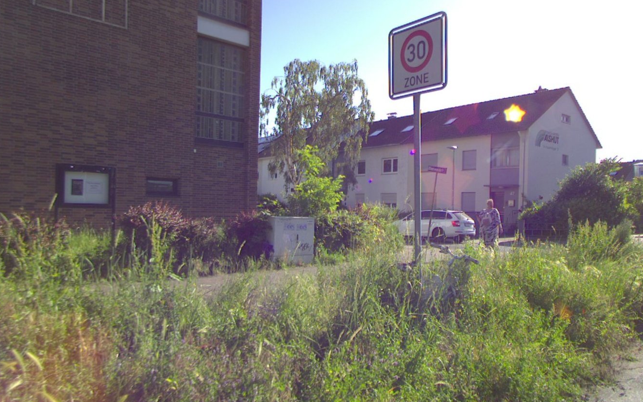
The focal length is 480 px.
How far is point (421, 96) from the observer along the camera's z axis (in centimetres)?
448

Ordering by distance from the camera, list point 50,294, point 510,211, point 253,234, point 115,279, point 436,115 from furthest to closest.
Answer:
point 436,115, point 510,211, point 253,234, point 115,279, point 50,294

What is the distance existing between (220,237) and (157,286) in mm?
2695

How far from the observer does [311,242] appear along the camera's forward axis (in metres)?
10.9

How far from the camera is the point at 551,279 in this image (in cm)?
563

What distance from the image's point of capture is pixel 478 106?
119 ft

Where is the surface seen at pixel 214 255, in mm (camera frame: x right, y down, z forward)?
(-2174, 1062, 9720)

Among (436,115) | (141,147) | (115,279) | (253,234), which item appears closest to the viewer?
(115,279)

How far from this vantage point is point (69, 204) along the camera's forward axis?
327 inches

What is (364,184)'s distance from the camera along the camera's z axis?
4045cm

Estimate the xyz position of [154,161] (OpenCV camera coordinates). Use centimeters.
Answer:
(-452, -104, 1297)

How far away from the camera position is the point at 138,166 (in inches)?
500

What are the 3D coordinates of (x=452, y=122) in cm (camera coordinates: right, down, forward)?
(964, -550, 3518)

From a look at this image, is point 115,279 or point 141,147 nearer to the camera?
point 115,279

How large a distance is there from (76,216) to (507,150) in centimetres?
2724

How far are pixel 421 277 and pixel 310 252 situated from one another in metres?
4.27

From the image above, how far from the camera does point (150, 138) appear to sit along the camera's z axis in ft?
42.4

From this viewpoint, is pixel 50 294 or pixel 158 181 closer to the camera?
pixel 50 294

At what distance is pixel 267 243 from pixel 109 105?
5611 millimetres

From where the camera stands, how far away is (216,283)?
26.3 ft

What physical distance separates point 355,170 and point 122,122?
30092 mm

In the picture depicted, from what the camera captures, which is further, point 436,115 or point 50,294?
point 436,115

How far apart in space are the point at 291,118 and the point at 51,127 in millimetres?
25680
